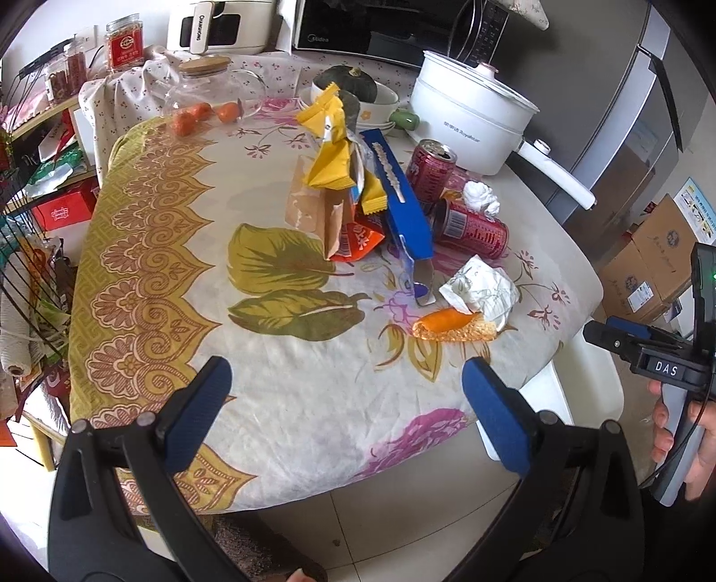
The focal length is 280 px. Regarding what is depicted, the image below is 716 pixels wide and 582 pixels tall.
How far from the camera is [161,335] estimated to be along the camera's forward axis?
0.603 ft

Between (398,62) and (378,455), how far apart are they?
2.105 feet

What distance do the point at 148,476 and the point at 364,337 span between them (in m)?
0.194

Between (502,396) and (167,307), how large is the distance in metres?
0.239

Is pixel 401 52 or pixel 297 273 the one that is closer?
pixel 297 273

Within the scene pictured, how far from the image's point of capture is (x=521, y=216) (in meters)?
0.402

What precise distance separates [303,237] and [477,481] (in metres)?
0.579

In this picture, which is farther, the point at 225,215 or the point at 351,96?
the point at 225,215

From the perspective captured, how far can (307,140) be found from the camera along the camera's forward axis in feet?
1.259

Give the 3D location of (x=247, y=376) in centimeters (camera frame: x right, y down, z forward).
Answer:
(-7.2, 7.0, 18.5)

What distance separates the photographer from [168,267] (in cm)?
21.8

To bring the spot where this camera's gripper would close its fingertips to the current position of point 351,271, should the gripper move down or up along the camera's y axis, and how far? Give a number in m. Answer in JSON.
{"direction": "up", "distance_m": 0.044}

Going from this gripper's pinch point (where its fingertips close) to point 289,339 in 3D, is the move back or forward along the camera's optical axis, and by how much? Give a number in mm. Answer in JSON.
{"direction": "forward", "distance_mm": 79}

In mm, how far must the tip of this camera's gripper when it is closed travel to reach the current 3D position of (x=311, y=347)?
85

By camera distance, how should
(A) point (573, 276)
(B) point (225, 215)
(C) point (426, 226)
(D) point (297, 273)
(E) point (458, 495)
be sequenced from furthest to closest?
(E) point (458, 495) → (A) point (573, 276) → (B) point (225, 215) → (D) point (297, 273) → (C) point (426, 226)

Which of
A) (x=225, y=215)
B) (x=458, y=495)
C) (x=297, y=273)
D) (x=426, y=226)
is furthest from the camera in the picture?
(x=458, y=495)

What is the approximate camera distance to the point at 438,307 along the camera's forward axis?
0.256 meters

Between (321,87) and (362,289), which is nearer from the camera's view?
(362,289)

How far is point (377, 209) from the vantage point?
21.1 centimetres

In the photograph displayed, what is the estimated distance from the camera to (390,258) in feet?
0.914

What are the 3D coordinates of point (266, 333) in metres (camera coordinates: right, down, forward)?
(-0.062, 0.041, 0.208)

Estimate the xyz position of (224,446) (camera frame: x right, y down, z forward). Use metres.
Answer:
(-0.084, 0.114, 0.152)

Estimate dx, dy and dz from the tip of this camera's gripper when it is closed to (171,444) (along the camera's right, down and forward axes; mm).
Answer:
(-50, 12, -73)

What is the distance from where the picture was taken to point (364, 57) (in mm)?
435

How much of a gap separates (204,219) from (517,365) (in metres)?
0.358

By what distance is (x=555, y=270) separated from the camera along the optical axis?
13.31 inches

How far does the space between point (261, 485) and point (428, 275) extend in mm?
198
